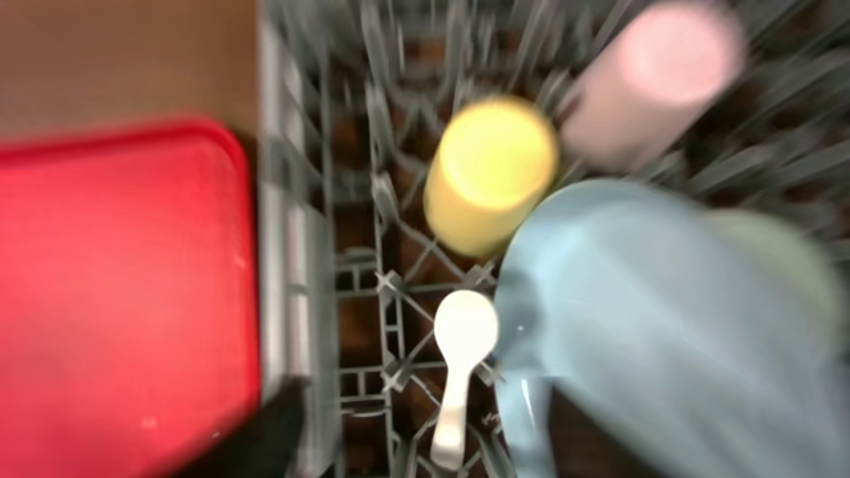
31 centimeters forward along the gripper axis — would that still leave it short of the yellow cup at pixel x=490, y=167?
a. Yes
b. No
b
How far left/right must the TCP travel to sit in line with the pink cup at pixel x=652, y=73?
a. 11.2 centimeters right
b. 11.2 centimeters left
a
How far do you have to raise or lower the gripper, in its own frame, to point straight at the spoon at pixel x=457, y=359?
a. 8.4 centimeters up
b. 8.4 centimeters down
b
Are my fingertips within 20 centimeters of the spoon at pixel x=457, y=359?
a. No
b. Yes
b
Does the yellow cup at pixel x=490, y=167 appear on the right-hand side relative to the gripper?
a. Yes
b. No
a
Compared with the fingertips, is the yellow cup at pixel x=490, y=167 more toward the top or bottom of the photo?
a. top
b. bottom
a
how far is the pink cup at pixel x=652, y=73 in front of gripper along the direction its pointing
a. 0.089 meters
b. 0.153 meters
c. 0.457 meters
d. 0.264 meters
b
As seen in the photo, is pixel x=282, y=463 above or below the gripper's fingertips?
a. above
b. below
b
